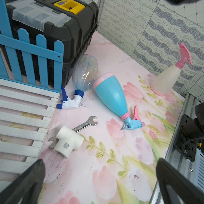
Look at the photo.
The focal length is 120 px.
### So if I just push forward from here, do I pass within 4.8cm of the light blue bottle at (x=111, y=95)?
nope

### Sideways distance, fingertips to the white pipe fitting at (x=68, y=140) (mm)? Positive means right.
-74

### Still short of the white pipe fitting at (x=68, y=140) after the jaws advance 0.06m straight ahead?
yep

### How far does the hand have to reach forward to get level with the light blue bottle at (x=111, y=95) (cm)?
27

